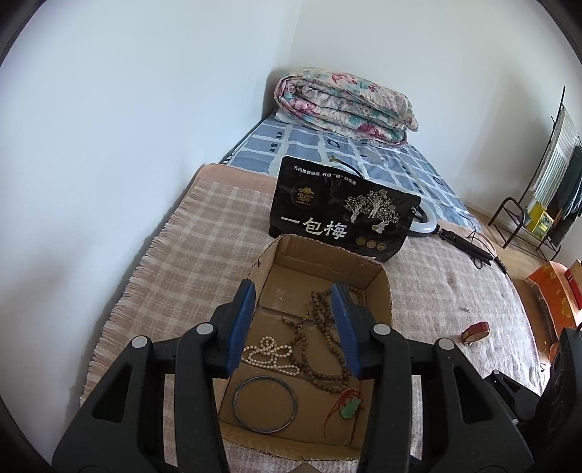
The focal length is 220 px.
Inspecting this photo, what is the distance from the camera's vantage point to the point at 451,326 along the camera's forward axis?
30.9 cm

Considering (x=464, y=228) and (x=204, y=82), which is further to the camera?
(x=464, y=228)

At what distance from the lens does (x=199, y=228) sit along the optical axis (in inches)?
14.48

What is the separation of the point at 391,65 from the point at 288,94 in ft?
2.815

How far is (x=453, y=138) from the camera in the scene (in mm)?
1330

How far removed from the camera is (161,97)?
0.254 m

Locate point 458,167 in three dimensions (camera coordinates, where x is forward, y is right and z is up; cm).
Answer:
(146.8, 142.2, 52.7)

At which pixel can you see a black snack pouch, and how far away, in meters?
[342, 207], 0.351 meters

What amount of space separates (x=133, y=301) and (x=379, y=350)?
0.301m

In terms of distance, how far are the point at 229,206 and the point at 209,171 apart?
12.2cm

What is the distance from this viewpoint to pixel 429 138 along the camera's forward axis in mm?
1382

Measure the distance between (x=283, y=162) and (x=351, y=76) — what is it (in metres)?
0.924

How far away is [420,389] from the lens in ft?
0.715

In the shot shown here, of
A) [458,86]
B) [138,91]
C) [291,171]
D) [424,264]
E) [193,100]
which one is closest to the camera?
[138,91]

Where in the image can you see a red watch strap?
(475,331)

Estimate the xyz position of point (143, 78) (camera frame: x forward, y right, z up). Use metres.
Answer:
(0.195, -0.196, 0.199)

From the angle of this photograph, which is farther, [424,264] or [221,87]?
[221,87]

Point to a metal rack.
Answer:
(519, 227)

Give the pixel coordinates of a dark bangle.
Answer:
(264, 405)

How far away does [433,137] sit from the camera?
1.371m

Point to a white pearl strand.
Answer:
[269, 353]

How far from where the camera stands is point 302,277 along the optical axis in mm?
333

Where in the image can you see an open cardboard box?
(384,291)
